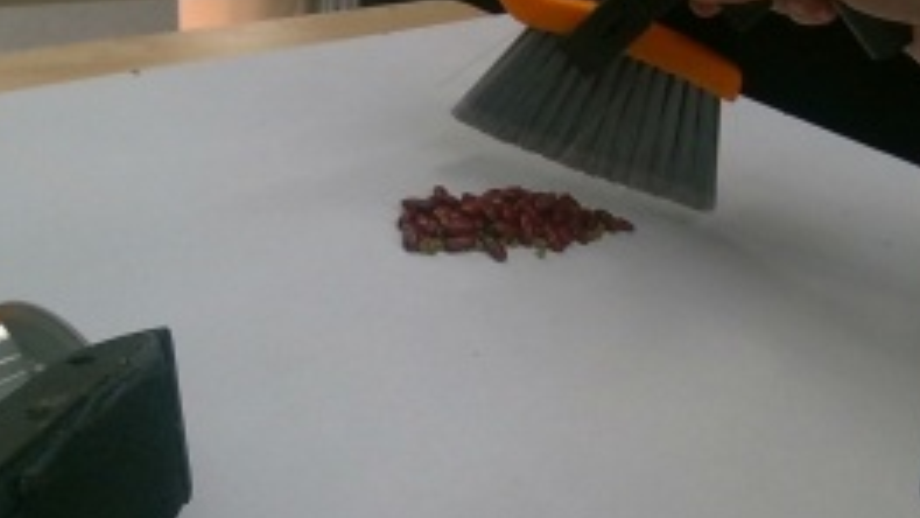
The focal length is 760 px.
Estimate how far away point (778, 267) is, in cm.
38.8
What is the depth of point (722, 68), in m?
0.364
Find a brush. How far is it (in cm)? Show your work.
Pixel: (603, 92)
Endpoints: (494, 66), (732, 66)
Size in the image = 732 - 494 = 238 px
Physical size ~ 11.5 cm
Depth = focal length * physical size / size in the image = 760 * 11.5 / 238 = 36.7 cm
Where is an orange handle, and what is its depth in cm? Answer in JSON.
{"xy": [543, 8], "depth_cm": 35.7}
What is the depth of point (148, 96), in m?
0.412
